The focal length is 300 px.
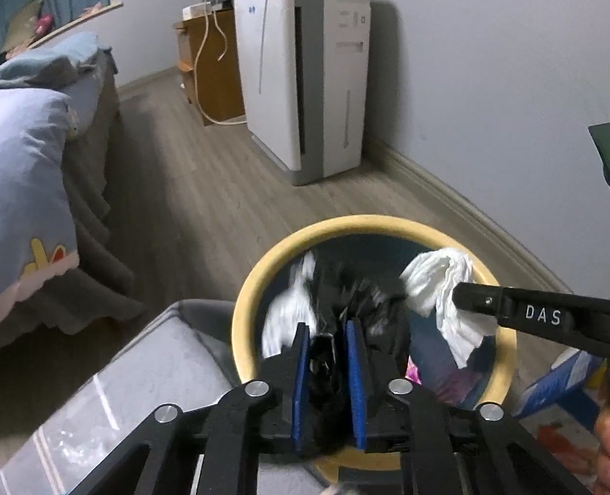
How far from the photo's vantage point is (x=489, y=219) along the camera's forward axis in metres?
0.60

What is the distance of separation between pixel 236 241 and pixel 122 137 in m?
1.11

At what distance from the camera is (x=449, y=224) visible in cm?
70.0

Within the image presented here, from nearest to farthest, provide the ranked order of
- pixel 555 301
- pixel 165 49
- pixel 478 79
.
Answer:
pixel 555 301 < pixel 478 79 < pixel 165 49

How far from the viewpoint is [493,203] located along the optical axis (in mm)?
576

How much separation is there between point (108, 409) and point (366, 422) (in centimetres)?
28.6

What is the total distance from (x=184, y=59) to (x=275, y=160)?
32.25 inches

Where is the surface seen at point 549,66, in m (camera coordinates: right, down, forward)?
(0.416, -0.329, 0.314)

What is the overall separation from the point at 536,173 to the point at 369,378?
59.6 centimetres

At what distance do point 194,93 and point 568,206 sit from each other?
1376mm

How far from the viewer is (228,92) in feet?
3.68

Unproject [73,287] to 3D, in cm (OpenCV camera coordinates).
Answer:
(-37.7, 6.0, 37.4)

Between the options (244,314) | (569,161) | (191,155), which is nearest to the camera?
(244,314)

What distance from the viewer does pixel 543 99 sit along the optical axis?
1.186 feet

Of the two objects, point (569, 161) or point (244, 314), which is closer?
point (244, 314)

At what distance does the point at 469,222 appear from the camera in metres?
0.65

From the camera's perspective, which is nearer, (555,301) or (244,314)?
(555,301)

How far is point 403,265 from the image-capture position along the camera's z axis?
0.35 m

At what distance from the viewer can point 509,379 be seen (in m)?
0.19

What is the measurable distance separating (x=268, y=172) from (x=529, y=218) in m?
0.72

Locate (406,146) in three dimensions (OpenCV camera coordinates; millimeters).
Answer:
(275, -283, 759)

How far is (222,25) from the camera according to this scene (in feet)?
2.94

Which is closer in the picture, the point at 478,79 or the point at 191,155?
the point at 478,79
